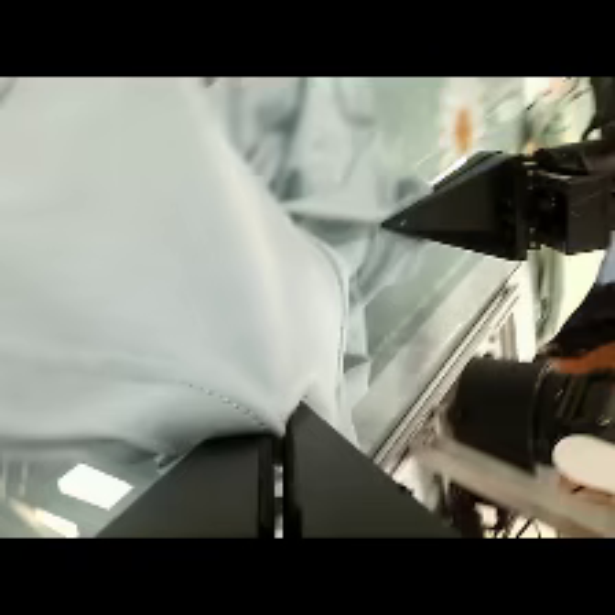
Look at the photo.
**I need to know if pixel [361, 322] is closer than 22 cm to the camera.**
No

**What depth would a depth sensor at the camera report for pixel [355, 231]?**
46.1 cm

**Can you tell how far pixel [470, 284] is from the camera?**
64.7 cm

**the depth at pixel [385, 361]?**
52.1 cm

